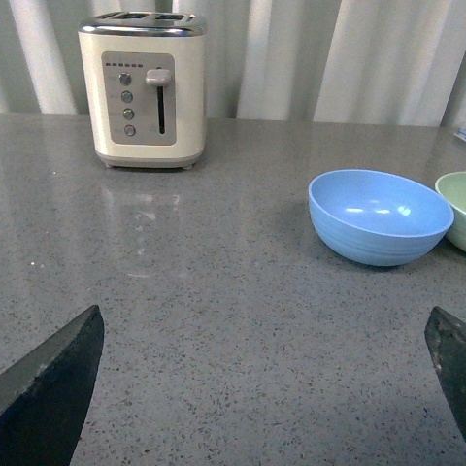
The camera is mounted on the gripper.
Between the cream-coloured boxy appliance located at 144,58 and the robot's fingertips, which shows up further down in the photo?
the robot's fingertips
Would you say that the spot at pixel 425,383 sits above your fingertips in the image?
no
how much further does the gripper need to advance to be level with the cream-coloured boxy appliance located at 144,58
16.4 in
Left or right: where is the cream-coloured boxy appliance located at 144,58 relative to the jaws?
left
